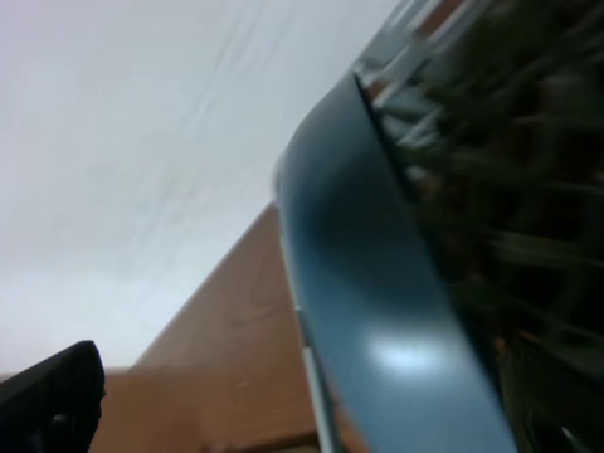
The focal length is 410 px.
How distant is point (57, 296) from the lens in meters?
0.672

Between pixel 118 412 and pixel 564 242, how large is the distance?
123.9cm

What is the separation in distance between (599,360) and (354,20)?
29.7 cm

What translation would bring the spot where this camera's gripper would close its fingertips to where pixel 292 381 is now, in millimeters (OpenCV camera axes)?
(-8, 146, 380)

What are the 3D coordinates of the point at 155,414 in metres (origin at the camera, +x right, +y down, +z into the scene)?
(-0.321, 0.412, 0.883)

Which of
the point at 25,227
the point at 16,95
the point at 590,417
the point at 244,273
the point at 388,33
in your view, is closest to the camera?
the point at 590,417

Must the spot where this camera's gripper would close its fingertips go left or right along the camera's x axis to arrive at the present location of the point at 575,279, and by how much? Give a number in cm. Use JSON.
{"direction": "right", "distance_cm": 15.8}

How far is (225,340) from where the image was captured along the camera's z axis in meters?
0.631

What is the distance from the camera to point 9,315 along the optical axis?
700 mm

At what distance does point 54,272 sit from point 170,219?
0.222 metres

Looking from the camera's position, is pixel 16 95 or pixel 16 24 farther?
pixel 16 95

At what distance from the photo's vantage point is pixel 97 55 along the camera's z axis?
0.325 metres

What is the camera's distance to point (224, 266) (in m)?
0.666

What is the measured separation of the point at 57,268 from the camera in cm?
59.7

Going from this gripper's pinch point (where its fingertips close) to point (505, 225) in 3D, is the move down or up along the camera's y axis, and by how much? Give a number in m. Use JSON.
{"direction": "up", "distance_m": 0.035}

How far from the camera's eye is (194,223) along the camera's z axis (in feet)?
1.838

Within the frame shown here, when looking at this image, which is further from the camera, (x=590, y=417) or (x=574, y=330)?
(x=574, y=330)

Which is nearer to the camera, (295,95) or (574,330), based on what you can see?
(574,330)

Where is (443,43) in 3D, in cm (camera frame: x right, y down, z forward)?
(9.8, -12.7, 28.5)

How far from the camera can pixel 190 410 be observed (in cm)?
71.4

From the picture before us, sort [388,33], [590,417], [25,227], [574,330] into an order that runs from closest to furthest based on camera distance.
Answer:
[590,417] < [574,330] < [388,33] < [25,227]

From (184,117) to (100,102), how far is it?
0.249ft

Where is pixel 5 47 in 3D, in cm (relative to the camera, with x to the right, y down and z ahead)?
(-23.0, -13.9, 30.6)

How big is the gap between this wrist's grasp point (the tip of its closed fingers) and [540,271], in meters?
0.214

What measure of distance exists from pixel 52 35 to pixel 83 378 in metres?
0.318

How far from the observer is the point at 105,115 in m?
0.376

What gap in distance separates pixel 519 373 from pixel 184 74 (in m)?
0.349
